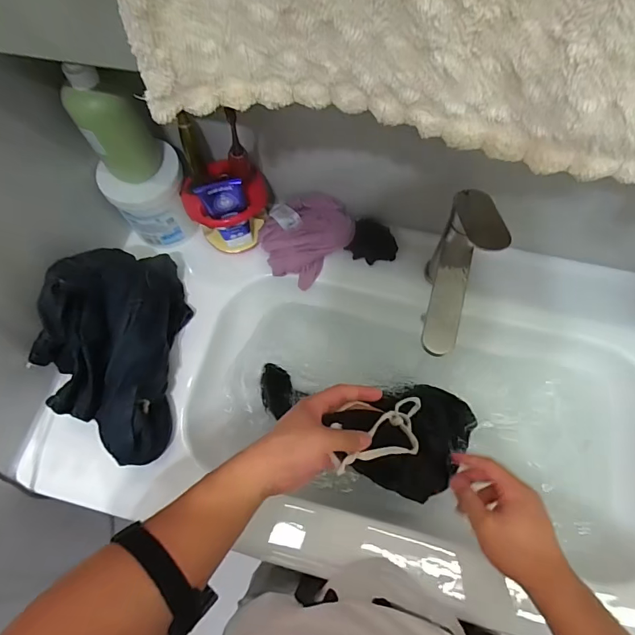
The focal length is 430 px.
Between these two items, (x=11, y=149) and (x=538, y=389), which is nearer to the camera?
(x=11, y=149)

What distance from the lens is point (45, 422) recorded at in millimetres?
578

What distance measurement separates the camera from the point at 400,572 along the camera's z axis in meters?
0.49

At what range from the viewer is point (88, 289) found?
550mm

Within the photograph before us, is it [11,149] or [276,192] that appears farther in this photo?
[276,192]

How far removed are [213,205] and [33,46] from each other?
0.787 feet

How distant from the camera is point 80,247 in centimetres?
62.1

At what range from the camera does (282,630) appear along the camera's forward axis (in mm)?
338

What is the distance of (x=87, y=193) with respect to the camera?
0.61 m

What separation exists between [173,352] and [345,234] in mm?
307

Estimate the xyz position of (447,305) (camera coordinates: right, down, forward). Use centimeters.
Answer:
(15.6, -1.5, 51.7)

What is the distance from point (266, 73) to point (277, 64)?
11 millimetres

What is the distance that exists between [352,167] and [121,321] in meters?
0.37

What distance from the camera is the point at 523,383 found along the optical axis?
67.9cm

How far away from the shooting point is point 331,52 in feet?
0.83

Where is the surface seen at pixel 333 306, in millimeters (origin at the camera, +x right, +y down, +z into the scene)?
(25, -17, 672)

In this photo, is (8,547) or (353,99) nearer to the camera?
(353,99)

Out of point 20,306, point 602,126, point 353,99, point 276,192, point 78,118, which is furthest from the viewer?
point 276,192

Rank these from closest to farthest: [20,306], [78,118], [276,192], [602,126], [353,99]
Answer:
1. [602,126]
2. [353,99]
3. [78,118]
4. [20,306]
5. [276,192]

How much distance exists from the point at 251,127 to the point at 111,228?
0.888 feet

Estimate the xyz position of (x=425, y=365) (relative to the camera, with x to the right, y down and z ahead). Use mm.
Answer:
(166, 73, 663)

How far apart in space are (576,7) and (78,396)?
568mm

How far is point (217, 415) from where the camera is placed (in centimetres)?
63.8
